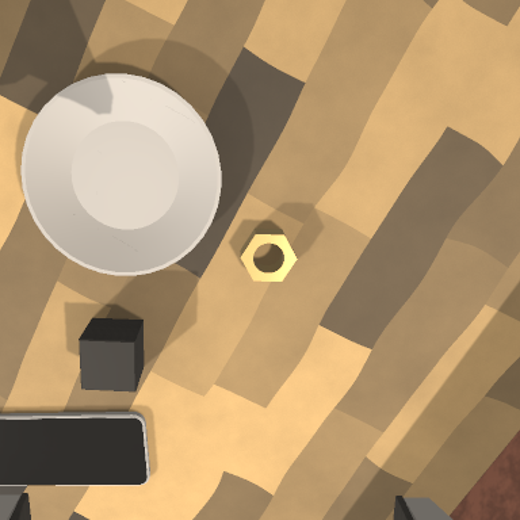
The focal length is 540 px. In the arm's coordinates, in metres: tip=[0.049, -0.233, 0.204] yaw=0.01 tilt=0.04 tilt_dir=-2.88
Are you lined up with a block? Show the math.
Block: at (111, 355)
Going straight down, the gripper lands at: (222, 248)
Gap right in the picture ≈ -0.087 m
Gap up in the picture ≈ -0.076 m
Picture right, in the arm's axes = (cos(yaw), sin(yaw)) = (cos(0.01), sin(0.01)) = (1.000, 0.010)
Picture up, in the arm's axes = (-sin(yaw), cos(yaw)) = (-0.010, 1.000)
Move = gap right × picture right + gap up × picture up = -0.087 × (1.000, 0.010) + (-0.076) × (-0.010, 1.000) = (-0.086, -0.077) m
Goal = tip + move = (0.049, -0.233) + (-0.086, -0.077) = (-0.037, -0.310) m
Distance to move = √((-0.086)² + (-0.077)²) = 0.115 m
Lined up (within 0.02 m)? 0.115 ≥ 0.02, so no
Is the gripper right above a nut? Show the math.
Nut: at (267, 270)
Going straight down, the gripper lands at: (222, 248)
Gap right in the picture ≈ 0.037 m
Gap up in the picture ≈ -0.014 m
Picture right, in the arm's axes = (cos(yaw), sin(yaw)) = (cos(0.01), sin(0.01)) = (1.000, 0.010)
Picture up, in the arm's axes = (-sin(yaw), cos(yaw)) = (-0.010, 1.000)
Move = gap right × picture right + gap up × picture up = 0.037 × (1.000, 0.010) + (-0.014) × (-0.010, 1.000) = (0.037, -0.014) m
Goal = tip + move = (0.049, -0.233) + (0.037, -0.014) = (0.086, -0.247) m
Distance to move = √(0.037² + (-0.014)²) = 0.040 m
Lined up (within 0.02 m)? 0.040 ≥ 0.02, so no
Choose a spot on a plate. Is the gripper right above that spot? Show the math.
Plate: at (121, 175)
Going straight down, the gripper lands at: (222, 248)
Gap right in the picture ≈ -0.080 m
Gap up in the picture ≈ 0.061 m
Picture right, in the arm's axes = (cos(yaw), sin(yaw)) = (cos(0.01), sin(0.01)) = (1.000, 0.010)
Picture up, in the arm's axes = (-sin(yaw), cos(yaw)) = (-0.010, 1.000)
Move = gap right × picture right + gap up × picture up = -0.080 × (1.000, 0.010) + 0.061 × (-0.010, 1.000) = (-0.081, 0.060) m
Goal = tip + move = (0.049, -0.233) + (-0.081, 0.060) = (-0.032, -0.173) m
Distance to move = √((-0.081)² + 0.060²) = 0.101 m
Lined up (within 0.02 m)? 0.101 ≥ 0.02, so no
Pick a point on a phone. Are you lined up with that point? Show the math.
Phone: at (65, 448)
Going straight down, the gripper lands at: (222, 248)
Gap right in the picture ≈ -0.144 m
Gap up in the picture ≈ -0.192 m
Picture right, in the arm's axes = (cos(yaw), sin(yaw)) = (cos(0.01), sin(0.01)) = (1.000, 0.010)
Picture up, in the arm's axes = (-sin(yaw), cos(yaw)) = (-0.010, 1.000)
Move = gap right × picture right + gap up × picture up = -0.144 × (1.000, 0.010) + (-0.192) × (-0.010, 1.000) = (-0.142, -0.193) m
Goal = tip + move = (0.049, -0.233) + (-0.142, -0.193) = (-0.093, -0.426) m
Distance to move = √((-0.142)² + (-0.193)²) = 0.240 m
Lined up (within 0.02 m)? 0.240 ≥ 0.02, so no
